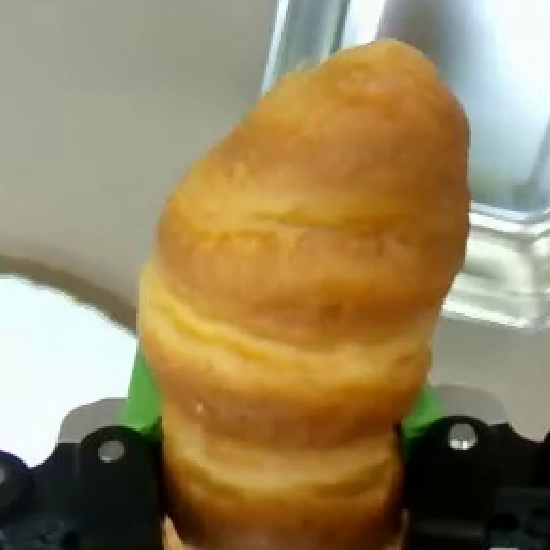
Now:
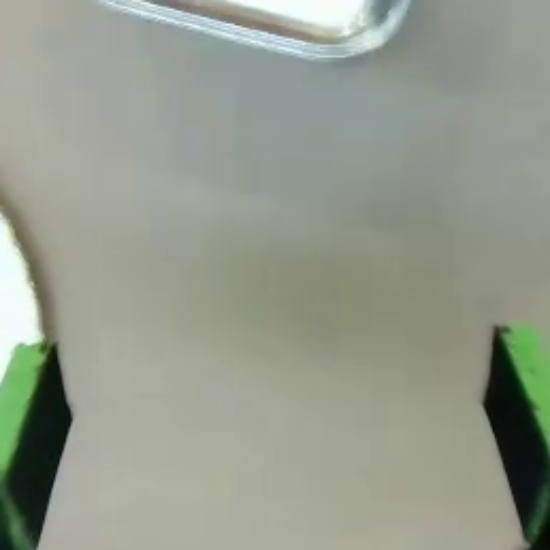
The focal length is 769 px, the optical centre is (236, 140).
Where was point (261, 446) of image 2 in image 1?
hidden
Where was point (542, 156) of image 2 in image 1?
out of view
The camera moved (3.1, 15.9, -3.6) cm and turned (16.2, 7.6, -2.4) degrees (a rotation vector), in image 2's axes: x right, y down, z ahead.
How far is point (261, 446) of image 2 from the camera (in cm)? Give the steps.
Match in image 1: hidden, so can't triangulate
Depth by eye ≈ 32.7 cm
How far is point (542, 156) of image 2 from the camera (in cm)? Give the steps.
Match in image 1: out of view, so can't triangulate
Depth by eye ≈ 30.6 cm
